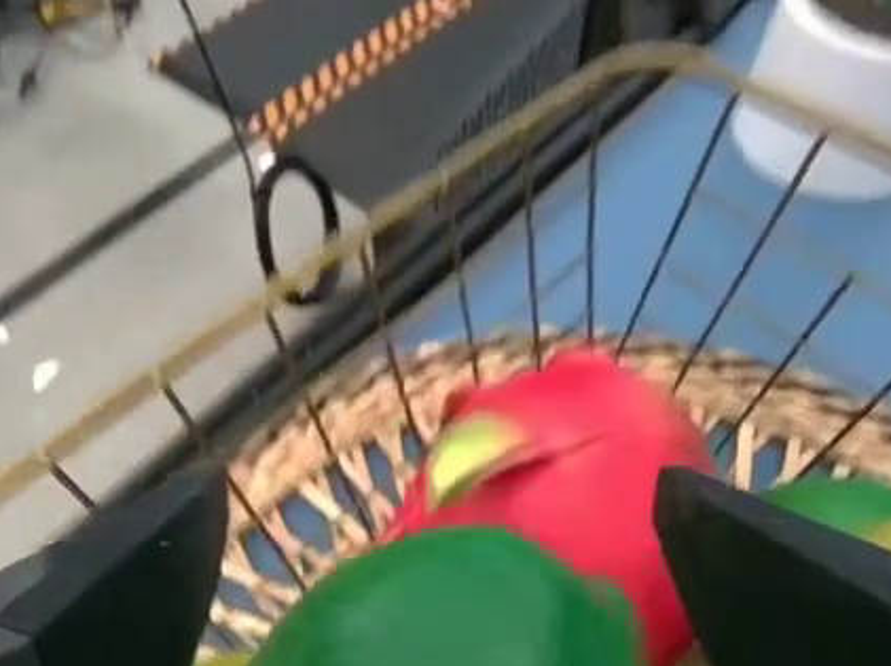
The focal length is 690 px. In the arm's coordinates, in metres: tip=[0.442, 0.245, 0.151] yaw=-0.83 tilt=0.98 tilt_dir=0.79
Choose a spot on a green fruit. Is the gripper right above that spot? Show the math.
Green fruit: at (437, 633)
Spot straight below the gripper: (439, 547)
Error right in the picture ~ -0.001 m
Error up in the picture ~ -0.016 m
Picture right, in the arm's axes = (cos(yaw), sin(yaw)) = (cos(-0.83), sin(-0.83)) = (0.675, -0.738)
Picture up, in the arm's axes = (-sin(yaw), cos(yaw)) = (0.738, 0.675)
Move = error right * picture right + error up * picture up = -0.001 * (0.675, -0.738) + (-0.016) * (0.738, 0.675) = (-0.012, -0.010) m
Target = tip + move = (0.442, 0.245) + (-0.012, -0.010) = (0.430, 0.235) m
Length of the move = sqrt((-0.012)**2 + (-0.010)**2) = 0.016 m
Lined up (within 0.02 m)? 0.016 < 0.02, so yes
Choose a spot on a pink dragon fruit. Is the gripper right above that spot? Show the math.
Pink dragon fruit: at (572, 457)
Spot straight below the gripper: (439, 547)
Error right in the picture ~ 0.034 m
Error up in the picture ~ 0.033 m
Picture right, in the arm's axes = (cos(yaw), sin(yaw)) = (cos(-0.83), sin(-0.83)) = (0.675, -0.738)
Picture up, in the arm's axes = (-sin(yaw), cos(yaw)) = (0.738, 0.675)
Move = error right * picture right + error up * picture up = 0.034 * (0.675, -0.738) + 0.033 * (0.738, 0.675) = (0.047, -0.003) m
Target = tip + move = (0.442, 0.245) + (0.047, -0.003) = (0.489, 0.242) m
Length of the move = sqrt(0.047**2 + (-0.003)**2) = 0.047 m
Lined up (within 0.02 m)? 0.047 >= 0.02, so no
